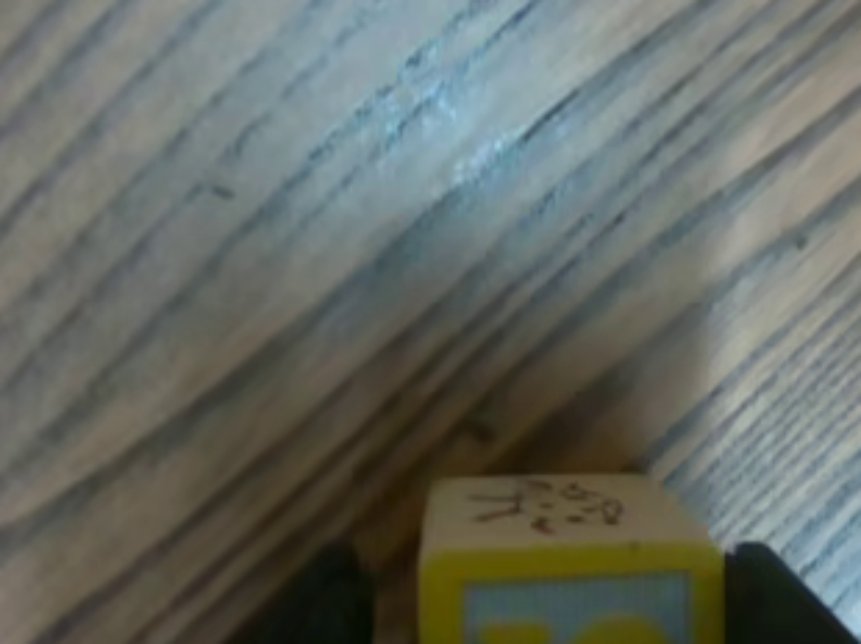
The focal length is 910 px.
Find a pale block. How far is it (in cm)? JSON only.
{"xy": [570, 564], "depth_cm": 8.2}
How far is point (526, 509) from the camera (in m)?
0.098
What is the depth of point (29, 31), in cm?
11.3
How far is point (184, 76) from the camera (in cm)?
11.4
